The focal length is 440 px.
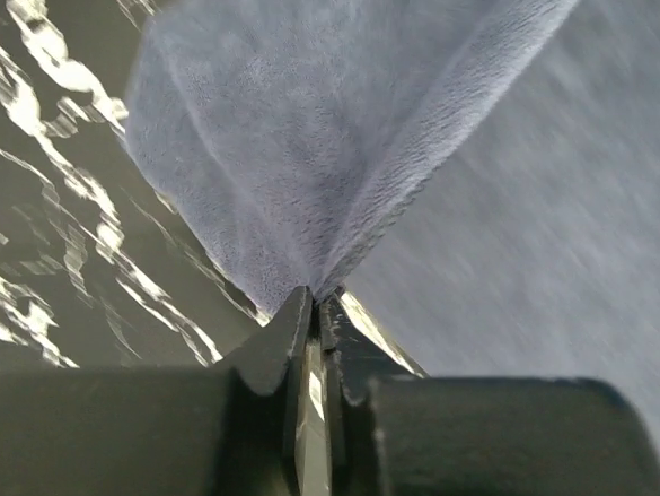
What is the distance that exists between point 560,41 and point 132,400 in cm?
26.7

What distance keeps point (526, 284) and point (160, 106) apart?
23.5 centimetres

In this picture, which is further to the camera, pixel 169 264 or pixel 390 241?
pixel 169 264

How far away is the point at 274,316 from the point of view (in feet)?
0.37

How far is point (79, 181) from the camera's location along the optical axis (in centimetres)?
28.1

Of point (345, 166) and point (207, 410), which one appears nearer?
point (207, 410)

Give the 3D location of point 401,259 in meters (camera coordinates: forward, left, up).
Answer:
(0.254, -0.041, -0.006)

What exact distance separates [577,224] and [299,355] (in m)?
0.20

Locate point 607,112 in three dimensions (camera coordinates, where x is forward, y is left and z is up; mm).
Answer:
(229, -145, 71)

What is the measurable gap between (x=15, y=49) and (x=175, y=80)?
0.12 meters

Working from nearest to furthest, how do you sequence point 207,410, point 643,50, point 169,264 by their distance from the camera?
point 207,410 < point 643,50 < point 169,264

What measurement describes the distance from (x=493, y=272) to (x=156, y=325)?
211 millimetres

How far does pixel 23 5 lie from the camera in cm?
27.4

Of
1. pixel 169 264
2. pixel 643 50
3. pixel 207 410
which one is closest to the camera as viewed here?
pixel 207 410

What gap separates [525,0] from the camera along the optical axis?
0.20 meters

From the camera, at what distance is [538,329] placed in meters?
0.25

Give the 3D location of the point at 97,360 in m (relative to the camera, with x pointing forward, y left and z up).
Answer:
(0.293, 0.158, -0.077)

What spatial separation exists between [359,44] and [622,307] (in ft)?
0.65

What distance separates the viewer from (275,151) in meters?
0.24

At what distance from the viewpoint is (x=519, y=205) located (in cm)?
24.1

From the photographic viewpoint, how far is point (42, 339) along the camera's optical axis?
11.76 inches

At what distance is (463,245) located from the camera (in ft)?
0.81

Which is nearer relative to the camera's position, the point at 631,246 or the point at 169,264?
the point at 631,246
